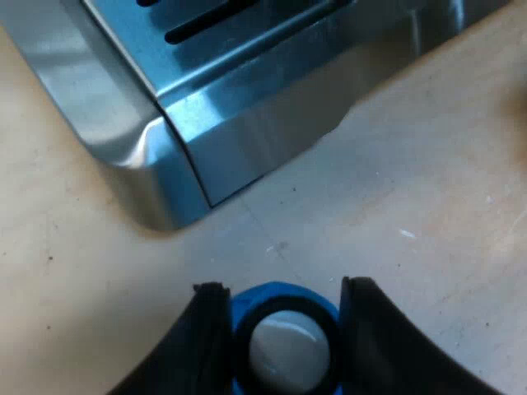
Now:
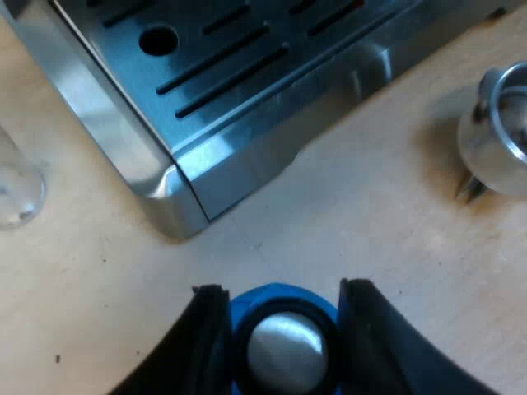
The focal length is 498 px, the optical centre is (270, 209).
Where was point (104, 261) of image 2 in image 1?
[49, 258]
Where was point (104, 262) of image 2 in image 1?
[50, 261]
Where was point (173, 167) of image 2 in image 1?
[159, 119]
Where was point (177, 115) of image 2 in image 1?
[169, 37]
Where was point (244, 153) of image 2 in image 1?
[272, 104]
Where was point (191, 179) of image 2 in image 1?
[187, 139]
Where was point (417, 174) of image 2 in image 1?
[505, 153]
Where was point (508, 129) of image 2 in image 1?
out of view
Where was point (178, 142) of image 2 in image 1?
[168, 80]
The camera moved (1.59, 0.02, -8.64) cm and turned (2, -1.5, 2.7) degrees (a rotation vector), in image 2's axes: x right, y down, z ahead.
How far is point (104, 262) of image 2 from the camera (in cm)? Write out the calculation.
In image 1: (50, 261)
Lens distortion: small
Corrected for the turn = (50, 261) rotated by (-2, 1.5, -2.7) degrees = (68, 288)
Disparity in x = 68 - 104 = -36 px
Pixels from centre = 68 - 270 = -202 px
Depth = (focal length * move right - pixels from centre * move ahead) / disparity = (498 * 1.59 - (-202) * (-8.64)) / (-36) = (791.82 - 1745.28) / (-36) = -953.46 / (-36) = 26.5 cm
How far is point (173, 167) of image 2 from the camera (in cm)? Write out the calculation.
In image 1: (159, 119)
Lens distortion: small
Corrected for the turn = (159, 119) rotated by (-2, 1.5, -2.7) degrees = (170, 142)
Disparity in y = 142 - 167 = -25 px
Pixels from centre = 142 - 209 = -67 px
Depth = (focal length * move down - pixels from centre * move ahead) / disparity = (498 * 0.02 - (-67) * (-8.64)) / (-25) = (9.96 - 578.88) / (-25) = -568.92 / (-25) = 22.8 cm
